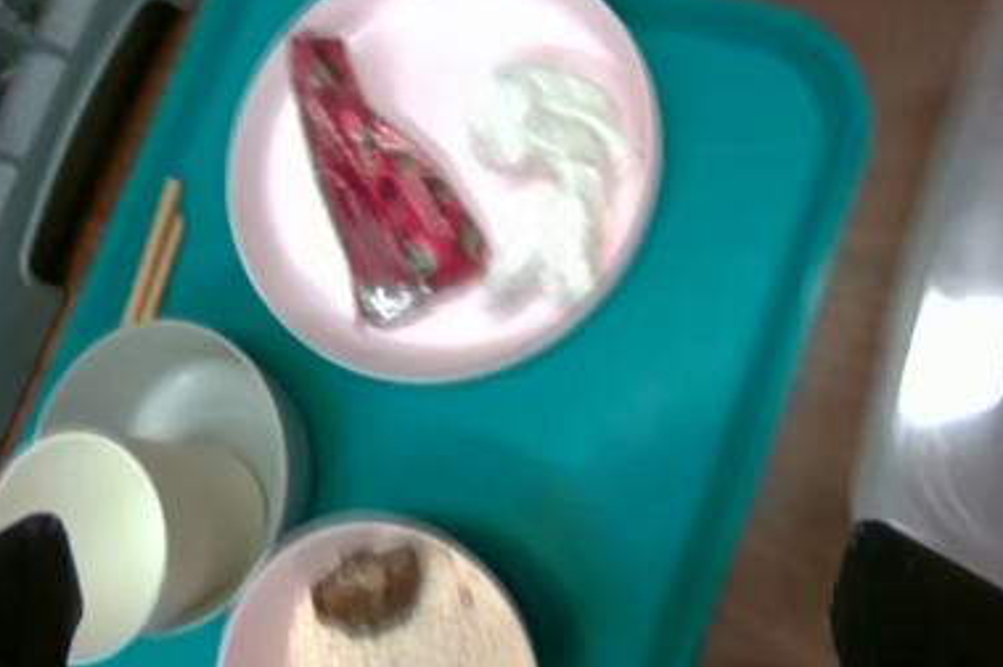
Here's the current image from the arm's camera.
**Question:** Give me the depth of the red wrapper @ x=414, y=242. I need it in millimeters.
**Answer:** 344

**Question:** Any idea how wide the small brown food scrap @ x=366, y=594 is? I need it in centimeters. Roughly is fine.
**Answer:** 4

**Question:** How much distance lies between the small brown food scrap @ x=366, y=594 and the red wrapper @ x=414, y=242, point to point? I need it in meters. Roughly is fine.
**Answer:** 0.14

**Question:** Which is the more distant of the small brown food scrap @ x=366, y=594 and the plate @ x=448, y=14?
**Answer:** plate

